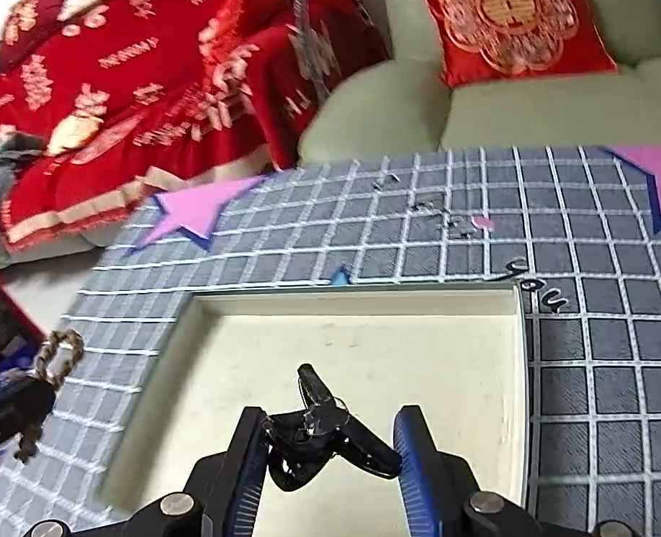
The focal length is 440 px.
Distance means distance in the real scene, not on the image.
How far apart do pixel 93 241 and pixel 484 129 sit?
4.486 feet

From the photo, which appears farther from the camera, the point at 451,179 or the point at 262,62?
the point at 262,62

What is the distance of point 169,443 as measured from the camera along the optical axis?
32.5 cm

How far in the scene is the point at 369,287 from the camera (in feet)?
1.118

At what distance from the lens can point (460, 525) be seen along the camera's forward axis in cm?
6.6

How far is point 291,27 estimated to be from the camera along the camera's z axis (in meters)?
1.004

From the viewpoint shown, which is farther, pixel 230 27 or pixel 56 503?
pixel 230 27

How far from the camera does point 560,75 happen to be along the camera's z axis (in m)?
0.798

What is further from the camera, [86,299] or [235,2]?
[235,2]

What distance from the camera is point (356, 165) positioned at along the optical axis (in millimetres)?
540

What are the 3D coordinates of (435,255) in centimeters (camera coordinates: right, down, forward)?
(9.4, -1.2, 39.0)

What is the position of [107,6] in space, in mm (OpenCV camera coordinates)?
(-894, -1095, 1411)

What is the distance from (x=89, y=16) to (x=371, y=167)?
1.694 metres

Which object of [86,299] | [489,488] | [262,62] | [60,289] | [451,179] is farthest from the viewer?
[60,289]

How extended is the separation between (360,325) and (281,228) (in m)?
0.179

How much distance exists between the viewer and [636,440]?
0.726 feet

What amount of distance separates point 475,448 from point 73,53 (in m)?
2.091

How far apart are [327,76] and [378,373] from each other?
2.947 feet

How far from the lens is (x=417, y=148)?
69.4 centimetres

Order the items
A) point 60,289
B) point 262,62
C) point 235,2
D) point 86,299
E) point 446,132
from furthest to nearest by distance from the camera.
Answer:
point 60,289 → point 235,2 → point 262,62 → point 446,132 → point 86,299

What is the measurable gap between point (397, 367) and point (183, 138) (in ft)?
3.183

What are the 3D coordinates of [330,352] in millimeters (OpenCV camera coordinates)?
(0, 66, 345)

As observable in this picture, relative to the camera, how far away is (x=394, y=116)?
74.7 centimetres
